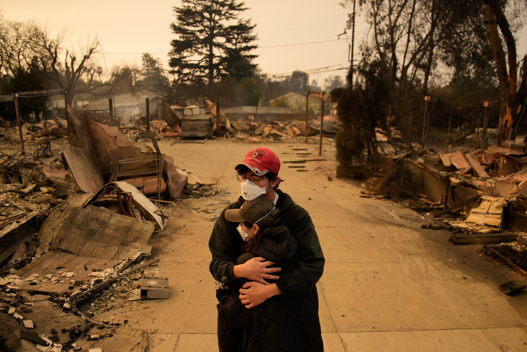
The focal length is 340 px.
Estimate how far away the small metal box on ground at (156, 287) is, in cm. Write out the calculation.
Opposite edges: (140, 287), (168, 287)
True size ≈ 28.2 cm
Apparent size = 168 - 140 = 28 px
Distance = focal length * true size / apparent size = 340 * 28.2 / 28 = 342.4 cm
